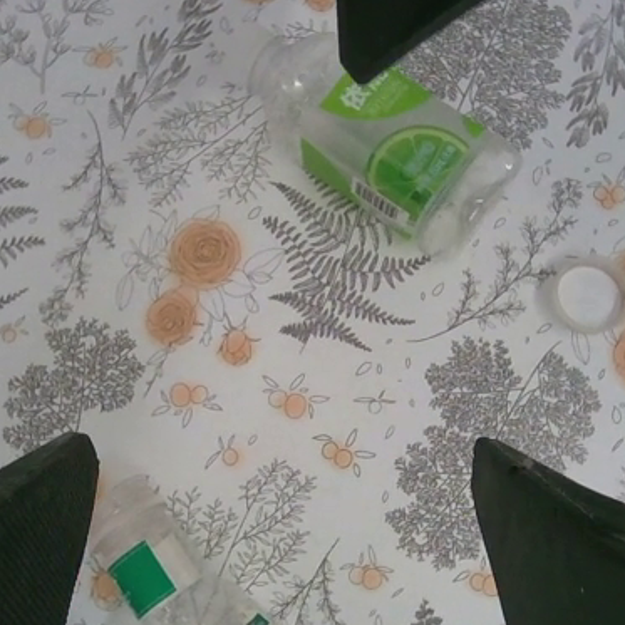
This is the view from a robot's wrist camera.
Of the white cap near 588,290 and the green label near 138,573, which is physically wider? The white cap.
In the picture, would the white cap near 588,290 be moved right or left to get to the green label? Left.
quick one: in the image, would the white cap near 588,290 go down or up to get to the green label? Down.
